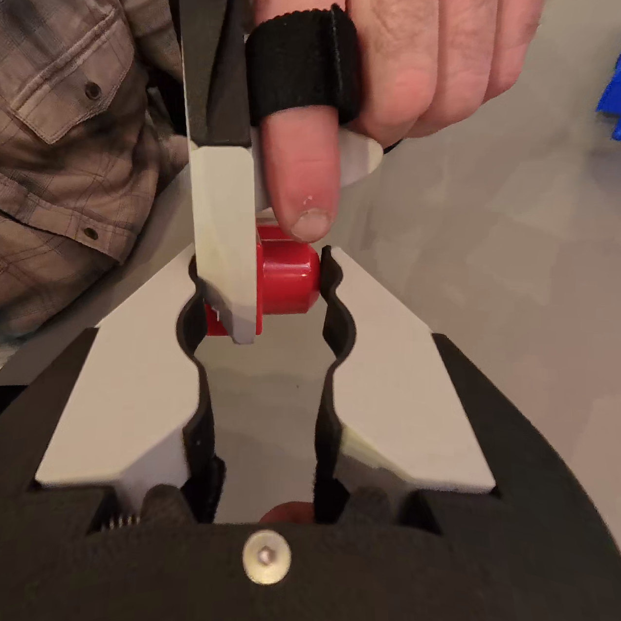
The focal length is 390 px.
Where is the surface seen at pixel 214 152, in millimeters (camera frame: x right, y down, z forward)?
(-24, -39, 93)

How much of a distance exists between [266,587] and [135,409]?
0.124ft

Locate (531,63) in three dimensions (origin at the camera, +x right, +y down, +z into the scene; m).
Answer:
(0.227, -0.261, 0.429)

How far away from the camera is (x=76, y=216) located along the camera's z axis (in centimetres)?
31.1

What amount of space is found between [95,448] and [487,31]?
0.142 m

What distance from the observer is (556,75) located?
0.412 metres

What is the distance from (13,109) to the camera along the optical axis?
255 mm

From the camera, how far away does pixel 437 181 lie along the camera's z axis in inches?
14.24

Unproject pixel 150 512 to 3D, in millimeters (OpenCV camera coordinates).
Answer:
(-24, 29, 57)

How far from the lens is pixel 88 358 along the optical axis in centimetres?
8.0

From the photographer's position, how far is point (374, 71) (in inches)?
4.12

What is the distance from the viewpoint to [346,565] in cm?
5.2

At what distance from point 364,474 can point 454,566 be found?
0.81 inches

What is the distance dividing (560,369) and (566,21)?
1.413ft

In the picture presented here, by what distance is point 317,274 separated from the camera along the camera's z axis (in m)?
0.132

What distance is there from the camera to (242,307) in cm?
11.1
